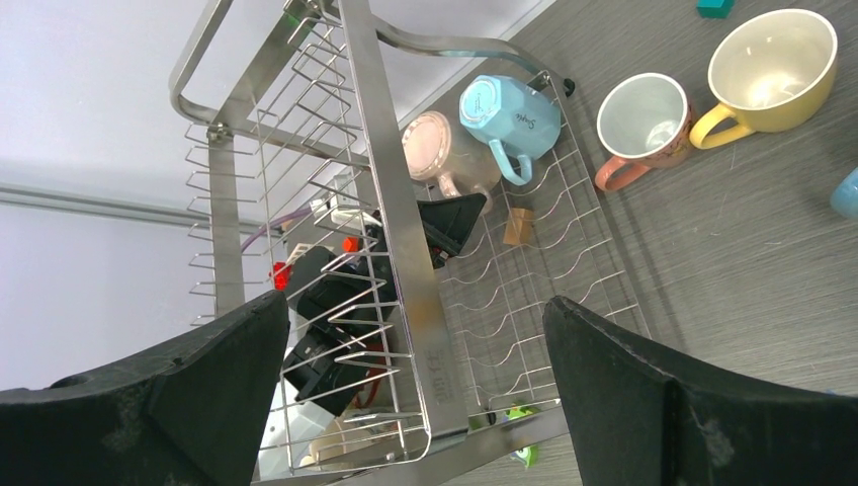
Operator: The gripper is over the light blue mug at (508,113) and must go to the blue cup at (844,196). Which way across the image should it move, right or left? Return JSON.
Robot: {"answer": "right"}
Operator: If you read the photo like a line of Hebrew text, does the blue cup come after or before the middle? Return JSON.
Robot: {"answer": "before"}
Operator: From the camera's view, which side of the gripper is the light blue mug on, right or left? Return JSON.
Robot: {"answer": "right"}
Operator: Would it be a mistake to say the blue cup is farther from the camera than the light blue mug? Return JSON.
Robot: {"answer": "yes"}
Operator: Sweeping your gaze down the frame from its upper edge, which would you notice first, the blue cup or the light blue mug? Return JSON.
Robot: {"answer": "the light blue mug"}
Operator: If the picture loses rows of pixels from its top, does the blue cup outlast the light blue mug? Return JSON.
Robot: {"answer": "yes"}
